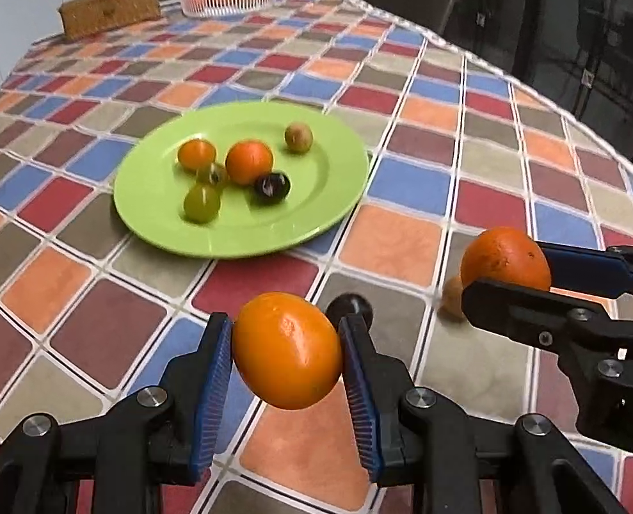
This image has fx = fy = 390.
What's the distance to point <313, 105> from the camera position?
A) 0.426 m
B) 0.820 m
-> A)
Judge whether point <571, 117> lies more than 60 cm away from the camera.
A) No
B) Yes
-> A)
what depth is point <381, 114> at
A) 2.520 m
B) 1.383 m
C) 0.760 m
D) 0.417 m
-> D)
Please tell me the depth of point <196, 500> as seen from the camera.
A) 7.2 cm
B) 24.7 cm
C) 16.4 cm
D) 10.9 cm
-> C)
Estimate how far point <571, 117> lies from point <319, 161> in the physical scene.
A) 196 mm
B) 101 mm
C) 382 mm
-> C)
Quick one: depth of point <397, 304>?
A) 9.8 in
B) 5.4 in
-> A)
